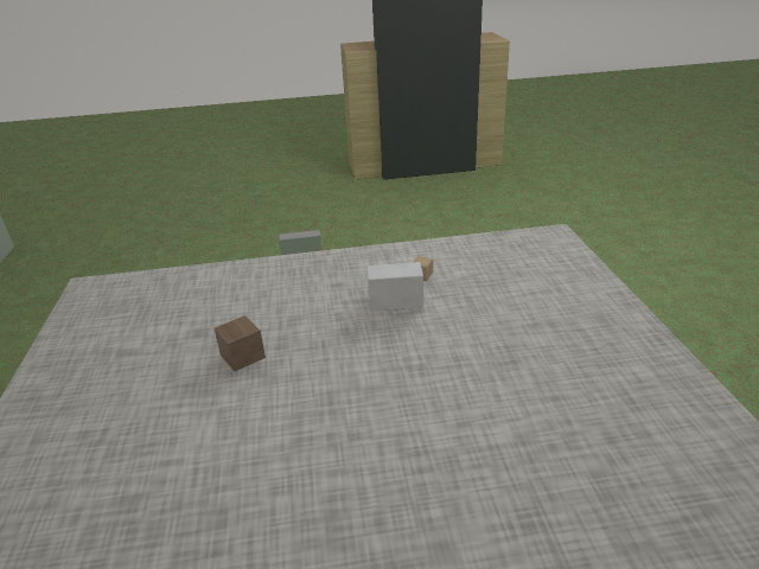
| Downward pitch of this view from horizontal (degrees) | 32 |
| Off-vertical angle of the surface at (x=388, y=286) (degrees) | 0 |
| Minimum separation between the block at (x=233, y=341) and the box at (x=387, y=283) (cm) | 15.4 |
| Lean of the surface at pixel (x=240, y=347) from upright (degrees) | 0 |
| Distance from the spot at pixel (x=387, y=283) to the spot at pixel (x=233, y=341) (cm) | 21.0 |
